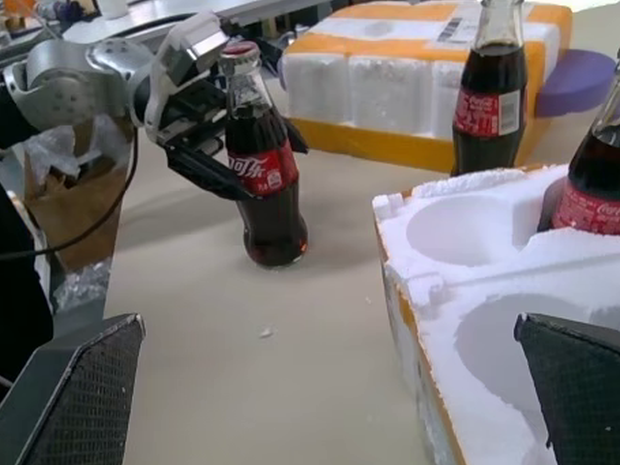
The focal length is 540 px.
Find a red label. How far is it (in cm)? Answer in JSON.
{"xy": [270, 171], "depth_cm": 41.0}
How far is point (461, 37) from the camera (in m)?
0.494
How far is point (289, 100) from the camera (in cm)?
58.6
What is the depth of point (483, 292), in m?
0.264
